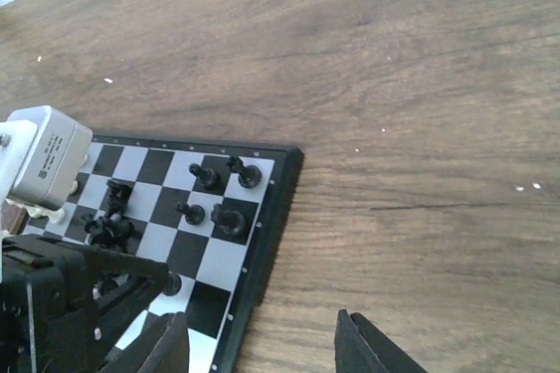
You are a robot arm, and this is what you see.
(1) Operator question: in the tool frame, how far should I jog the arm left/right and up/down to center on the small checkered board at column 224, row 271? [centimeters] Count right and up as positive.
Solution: -2.4, -8.7
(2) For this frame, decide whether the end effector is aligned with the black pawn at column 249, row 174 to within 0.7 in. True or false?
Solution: False.
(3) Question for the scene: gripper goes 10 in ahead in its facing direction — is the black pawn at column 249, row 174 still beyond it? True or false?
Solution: False.
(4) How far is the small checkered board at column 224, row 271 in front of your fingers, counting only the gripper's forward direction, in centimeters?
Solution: 14.7
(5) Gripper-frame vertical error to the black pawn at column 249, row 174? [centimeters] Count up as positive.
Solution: -3.0
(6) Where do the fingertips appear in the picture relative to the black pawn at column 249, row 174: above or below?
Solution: Below.
